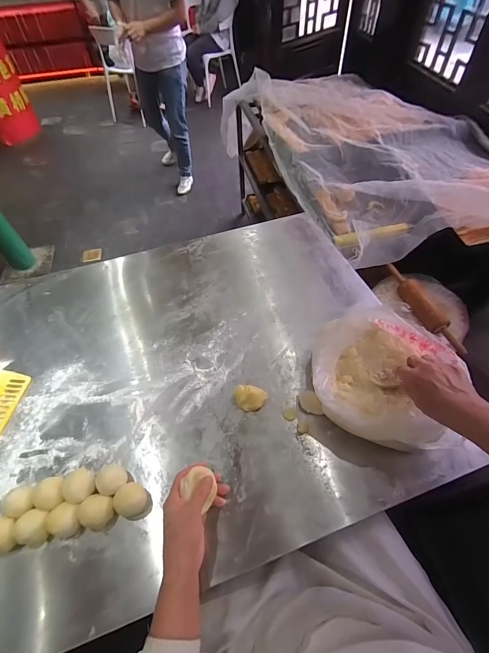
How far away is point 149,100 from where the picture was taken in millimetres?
2209

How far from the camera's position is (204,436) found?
0.578 metres

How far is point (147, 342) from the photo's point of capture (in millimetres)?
715

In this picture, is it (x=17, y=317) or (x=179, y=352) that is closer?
(x=179, y=352)

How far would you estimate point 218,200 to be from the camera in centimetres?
247.3

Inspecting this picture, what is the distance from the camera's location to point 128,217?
2.353 meters

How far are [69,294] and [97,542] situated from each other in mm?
573

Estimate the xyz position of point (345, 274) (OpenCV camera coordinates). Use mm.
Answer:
(264, -136, 818)

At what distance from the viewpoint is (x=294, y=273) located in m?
0.821

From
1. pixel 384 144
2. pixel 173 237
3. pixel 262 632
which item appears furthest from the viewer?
pixel 173 237

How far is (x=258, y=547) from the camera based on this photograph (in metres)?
0.478

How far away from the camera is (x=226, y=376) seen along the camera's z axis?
2.136 ft

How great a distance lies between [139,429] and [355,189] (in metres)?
0.974

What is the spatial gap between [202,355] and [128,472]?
0.877 ft

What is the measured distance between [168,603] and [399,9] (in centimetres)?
231.8

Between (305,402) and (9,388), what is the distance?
608 mm

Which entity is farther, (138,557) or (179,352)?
(179,352)

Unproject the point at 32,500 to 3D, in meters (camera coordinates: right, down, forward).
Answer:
(-0.338, 0.279, 0.488)

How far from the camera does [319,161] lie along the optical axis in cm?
120.6

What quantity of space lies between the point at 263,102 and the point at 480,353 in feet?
4.529

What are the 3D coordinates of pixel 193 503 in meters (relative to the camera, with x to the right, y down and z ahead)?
(-0.076, 0.261, 0.448)

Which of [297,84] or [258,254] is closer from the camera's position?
[258,254]

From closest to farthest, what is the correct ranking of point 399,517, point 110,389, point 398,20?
point 110,389
point 399,517
point 398,20
